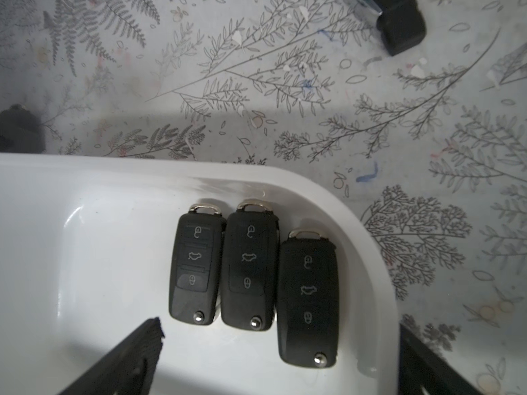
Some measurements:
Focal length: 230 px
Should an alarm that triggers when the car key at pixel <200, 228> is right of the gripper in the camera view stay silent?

yes

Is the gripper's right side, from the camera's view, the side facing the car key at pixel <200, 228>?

no

